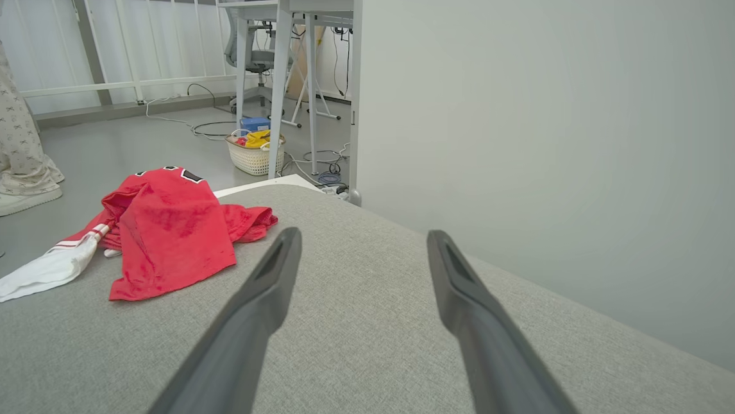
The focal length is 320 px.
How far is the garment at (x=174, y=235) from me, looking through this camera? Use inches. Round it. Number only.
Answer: 15
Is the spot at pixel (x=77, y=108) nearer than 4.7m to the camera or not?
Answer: yes
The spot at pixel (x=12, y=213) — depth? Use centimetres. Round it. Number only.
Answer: 114
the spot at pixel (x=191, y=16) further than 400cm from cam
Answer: no
